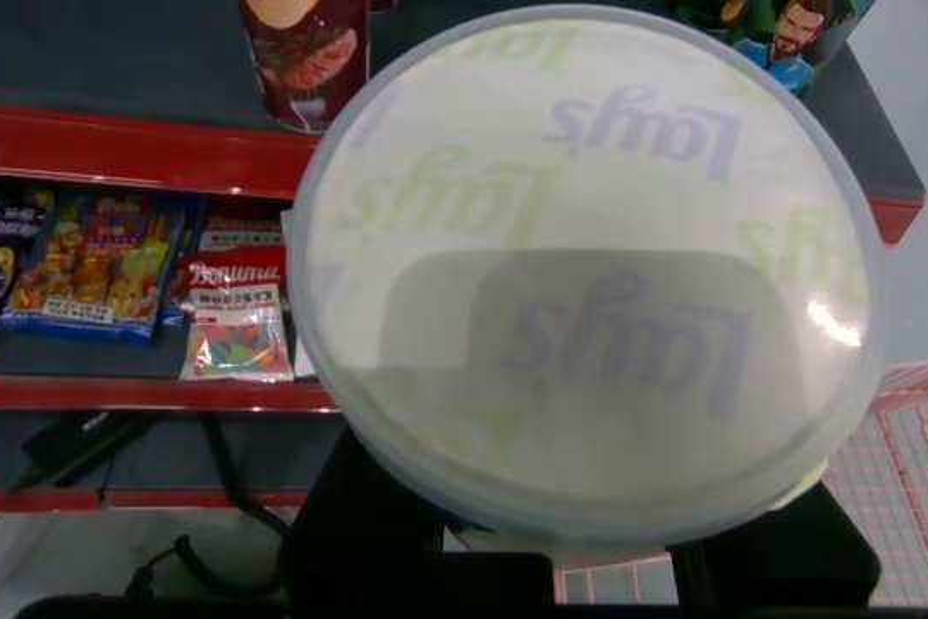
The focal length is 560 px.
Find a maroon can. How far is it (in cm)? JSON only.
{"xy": [306, 33], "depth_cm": 27.5}
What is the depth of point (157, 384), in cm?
66.7
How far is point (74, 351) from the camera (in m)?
0.662
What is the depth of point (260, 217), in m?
0.776
